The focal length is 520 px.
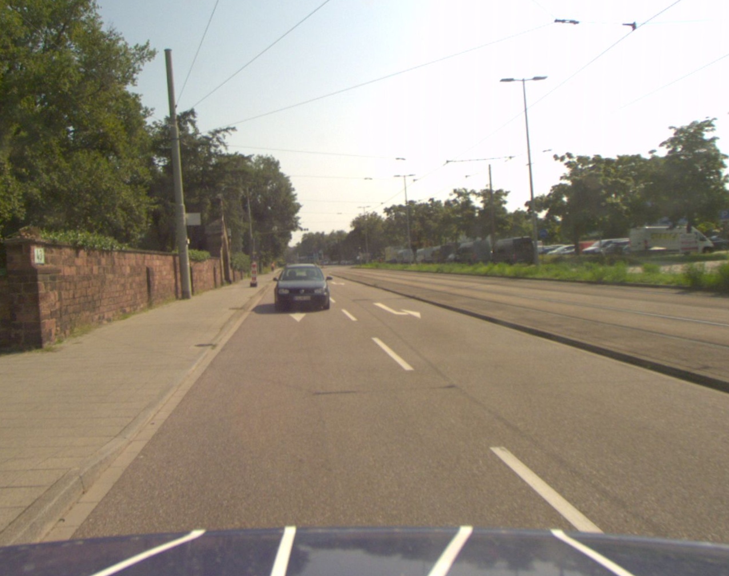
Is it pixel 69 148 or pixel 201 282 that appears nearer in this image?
pixel 201 282

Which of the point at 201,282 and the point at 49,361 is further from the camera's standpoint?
the point at 201,282

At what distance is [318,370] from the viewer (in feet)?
25.9

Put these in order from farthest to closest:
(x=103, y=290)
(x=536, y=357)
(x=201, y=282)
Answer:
(x=201, y=282) > (x=103, y=290) > (x=536, y=357)

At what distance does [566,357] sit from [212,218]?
33.6m

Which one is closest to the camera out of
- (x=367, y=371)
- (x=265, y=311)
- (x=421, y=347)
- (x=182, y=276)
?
(x=367, y=371)

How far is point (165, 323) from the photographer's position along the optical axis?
13149 mm

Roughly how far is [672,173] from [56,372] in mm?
43029

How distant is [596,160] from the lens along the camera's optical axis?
42.4m

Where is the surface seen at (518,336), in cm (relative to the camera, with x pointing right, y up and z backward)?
(294, -96, -1100)

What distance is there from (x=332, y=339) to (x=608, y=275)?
46.8ft

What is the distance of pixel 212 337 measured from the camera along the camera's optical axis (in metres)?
11.0

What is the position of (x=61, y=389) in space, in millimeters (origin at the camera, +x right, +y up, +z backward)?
(-4165, -1394, -6612)

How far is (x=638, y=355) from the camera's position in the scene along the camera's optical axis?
8452 millimetres

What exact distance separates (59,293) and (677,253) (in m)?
43.7

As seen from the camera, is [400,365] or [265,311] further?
[265,311]

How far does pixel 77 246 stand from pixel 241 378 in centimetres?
620

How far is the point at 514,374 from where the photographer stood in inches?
304

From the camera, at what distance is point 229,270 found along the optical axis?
124 feet

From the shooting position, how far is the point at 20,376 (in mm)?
7451

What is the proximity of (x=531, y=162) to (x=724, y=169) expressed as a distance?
68.8ft

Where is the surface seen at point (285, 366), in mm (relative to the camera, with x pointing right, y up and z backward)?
(-1308, -1229, -8132)

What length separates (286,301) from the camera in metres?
15.5
